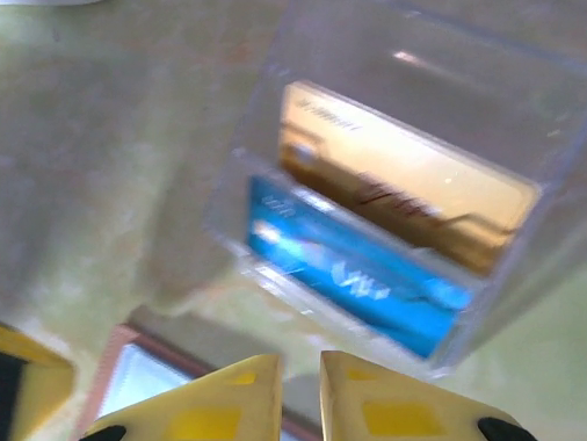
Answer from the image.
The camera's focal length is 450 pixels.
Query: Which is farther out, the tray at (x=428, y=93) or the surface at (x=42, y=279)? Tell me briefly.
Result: I think the surface at (x=42, y=279).
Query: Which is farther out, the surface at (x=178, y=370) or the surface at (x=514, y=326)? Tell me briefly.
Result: I think the surface at (x=178, y=370).
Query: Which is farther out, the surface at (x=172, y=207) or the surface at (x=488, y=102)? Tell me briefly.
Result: I think the surface at (x=172, y=207).
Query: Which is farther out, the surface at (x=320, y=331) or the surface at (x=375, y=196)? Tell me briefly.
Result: I think the surface at (x=320, y=331).
